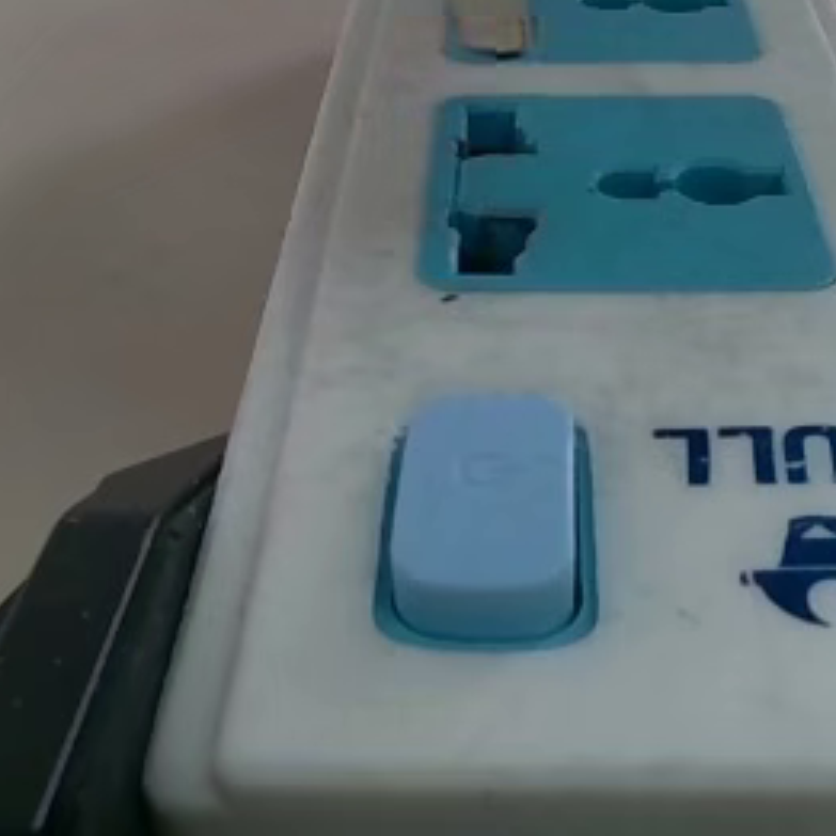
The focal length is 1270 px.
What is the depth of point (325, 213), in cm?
10.7
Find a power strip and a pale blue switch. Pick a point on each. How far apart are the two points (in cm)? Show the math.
Power strip: pixel (664, 664), depth ≈ 6.8 cm
Pale blue switch: pixel (485, 536), depth ≈ 7.2 cm
Offset across the image ≈ 1.2 cm
Depth offset = 7.2 - 6.8 = 0.4 cm
Straight-line distance = √(offset across the image² + depth offset²) = √(1.2² + 0.4²) = 1.3 cm
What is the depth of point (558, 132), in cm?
11.7
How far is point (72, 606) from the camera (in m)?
0.07
